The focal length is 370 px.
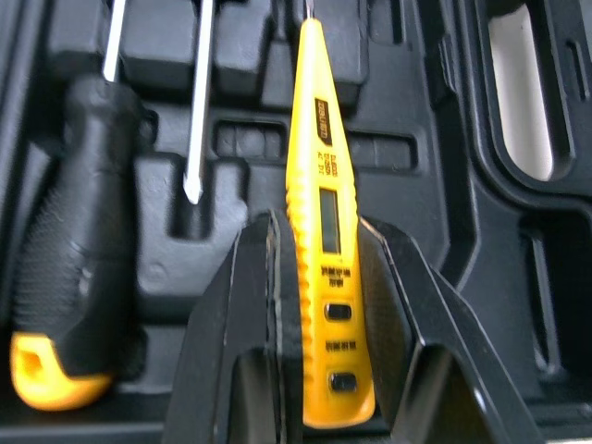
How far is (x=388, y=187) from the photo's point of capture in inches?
4.68

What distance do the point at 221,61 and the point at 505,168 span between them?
3.80 inches

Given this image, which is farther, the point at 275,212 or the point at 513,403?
the point at 275,212

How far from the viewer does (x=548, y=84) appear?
5.12 inches

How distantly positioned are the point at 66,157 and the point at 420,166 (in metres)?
0.108

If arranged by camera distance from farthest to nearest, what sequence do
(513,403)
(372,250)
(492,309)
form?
(492,309)
(372,250)
(513,403)

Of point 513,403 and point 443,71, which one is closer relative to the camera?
point 513,403

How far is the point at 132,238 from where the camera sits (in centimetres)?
9.7

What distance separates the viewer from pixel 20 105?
97 millimetres

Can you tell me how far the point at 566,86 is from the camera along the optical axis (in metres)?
0.126

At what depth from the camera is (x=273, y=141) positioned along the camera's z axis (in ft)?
0.384

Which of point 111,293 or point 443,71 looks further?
point 443,71

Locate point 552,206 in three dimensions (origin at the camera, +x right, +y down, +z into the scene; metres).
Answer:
(0.083, -0.005, 0.117)

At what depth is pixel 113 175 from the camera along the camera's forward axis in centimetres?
9.8

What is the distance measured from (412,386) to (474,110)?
9.6 centimetres

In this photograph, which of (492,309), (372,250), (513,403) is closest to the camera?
(513,403)

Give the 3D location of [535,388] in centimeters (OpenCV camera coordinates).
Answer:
(7.1, 5.0, 10.6)

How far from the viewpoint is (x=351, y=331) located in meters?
0.083

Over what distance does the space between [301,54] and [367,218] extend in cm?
5.8

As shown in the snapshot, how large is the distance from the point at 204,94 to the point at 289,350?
0.082 metres

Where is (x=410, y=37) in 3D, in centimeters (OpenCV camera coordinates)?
(4.2, -6.8, 13.5)

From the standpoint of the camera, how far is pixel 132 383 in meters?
0.094
